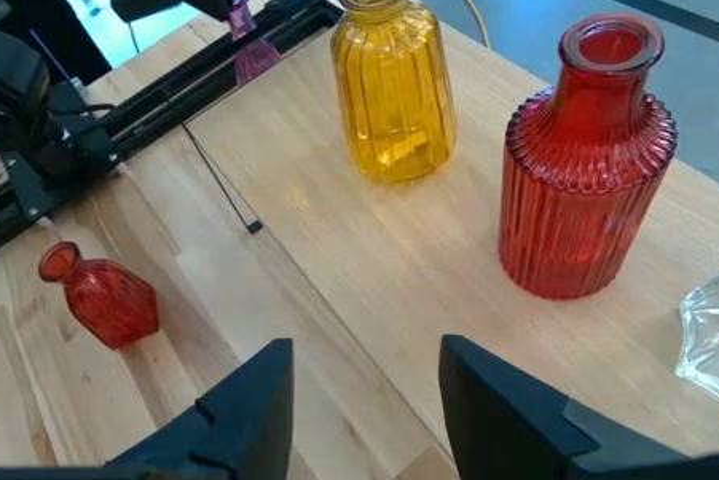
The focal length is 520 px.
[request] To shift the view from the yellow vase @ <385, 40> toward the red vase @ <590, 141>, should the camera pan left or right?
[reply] right
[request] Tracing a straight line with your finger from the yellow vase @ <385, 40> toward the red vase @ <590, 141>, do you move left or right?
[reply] right
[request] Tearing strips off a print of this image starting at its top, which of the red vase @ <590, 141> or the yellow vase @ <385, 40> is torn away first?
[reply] the yellow vase
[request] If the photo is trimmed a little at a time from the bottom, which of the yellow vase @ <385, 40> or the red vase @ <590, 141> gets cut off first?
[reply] the red vase
